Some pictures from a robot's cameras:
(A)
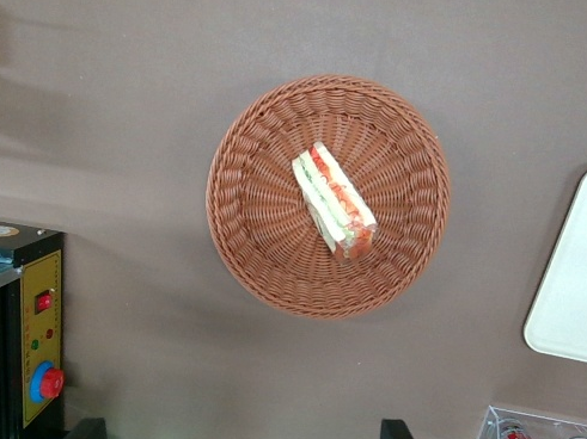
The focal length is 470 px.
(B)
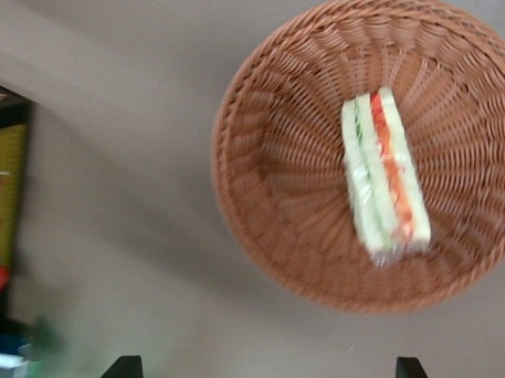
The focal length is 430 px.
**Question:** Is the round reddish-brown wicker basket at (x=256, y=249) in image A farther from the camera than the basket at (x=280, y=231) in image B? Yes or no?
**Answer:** yes

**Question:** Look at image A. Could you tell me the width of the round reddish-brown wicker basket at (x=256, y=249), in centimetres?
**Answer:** 29.3 centimeters

